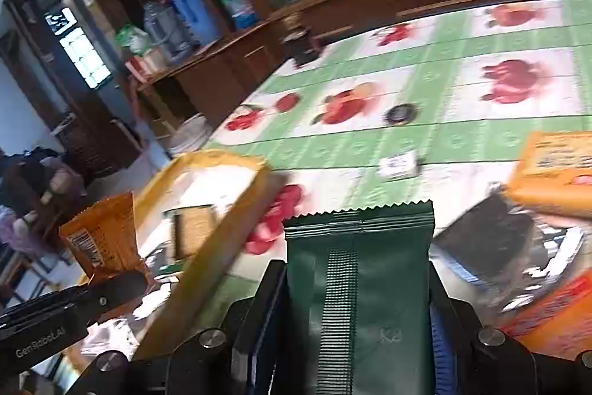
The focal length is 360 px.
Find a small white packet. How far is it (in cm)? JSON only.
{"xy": [400, 165], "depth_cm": 30.1}
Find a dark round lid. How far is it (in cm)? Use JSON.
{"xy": [400, 114], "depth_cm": 37.7}
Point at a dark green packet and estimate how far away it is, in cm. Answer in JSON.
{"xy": [359, 336], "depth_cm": 9.4}
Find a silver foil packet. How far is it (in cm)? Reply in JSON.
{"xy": [508, 248], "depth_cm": 18.3}
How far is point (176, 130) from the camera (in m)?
2.113
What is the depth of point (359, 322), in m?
0.097
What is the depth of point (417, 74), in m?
0.433
